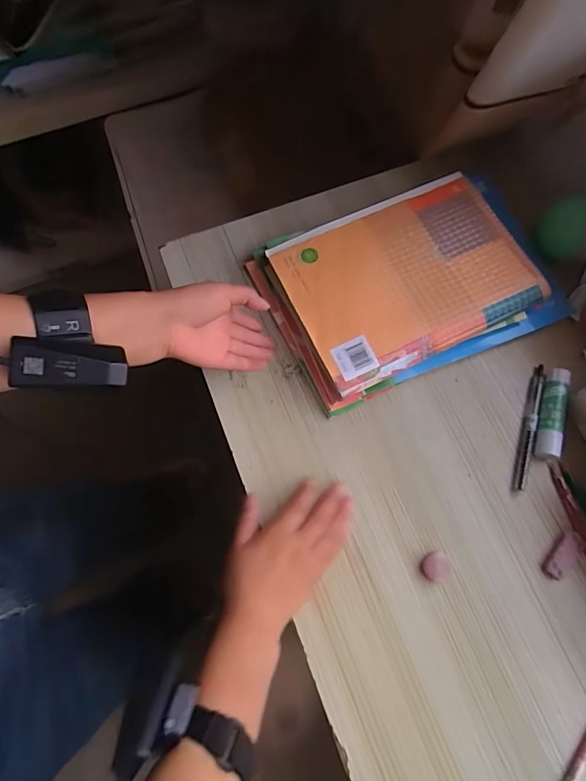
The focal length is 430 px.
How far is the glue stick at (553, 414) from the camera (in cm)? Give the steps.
Edge pixels: (559, 368), (546, 461)
True span across the view ≈ 10.1 cm
Apparent span = sqrt((559 - 546)^2 + (461 - 368)^2) = 94 px
Distance = focal length * true span / apparent span = 430 * 10.1 / 94 = 46.2 cm
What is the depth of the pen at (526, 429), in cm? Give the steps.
Edge pixels: (540, 364), (516, 494)
True span across the view ≈ 14.2 cm
Apparent span = sqrt((540 - 516)^2 + (494 - 364)^2) = 132 px
Distance = focal length * true span / apparent span = 430 * 14.2 / 132 = 46.3 cm
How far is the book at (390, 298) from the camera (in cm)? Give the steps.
Edge pixels: (304, 330), (508, 230)
True span across the view ≈ 25.4 cm
Apparent span = sqrt((508 - 304)^2 + (330 - 230)^2) = 227 px
Distance = focal length * true span / apparent span = 430 * 25.4 / 227 = 48.1 cm
